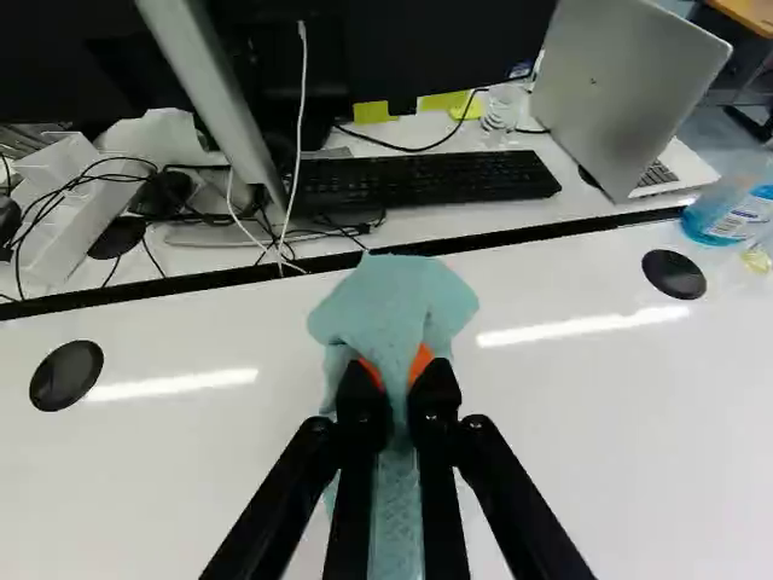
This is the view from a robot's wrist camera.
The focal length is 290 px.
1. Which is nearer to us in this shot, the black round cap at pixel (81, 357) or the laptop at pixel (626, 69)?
The black round cap, it seems.
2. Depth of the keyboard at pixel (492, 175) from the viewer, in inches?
Depth: 18.9 inches.
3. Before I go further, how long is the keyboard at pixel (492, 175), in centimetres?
About 42.1 centimetres, I think.
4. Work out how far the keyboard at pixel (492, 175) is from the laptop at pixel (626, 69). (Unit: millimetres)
Best guess: 221 millimetres.
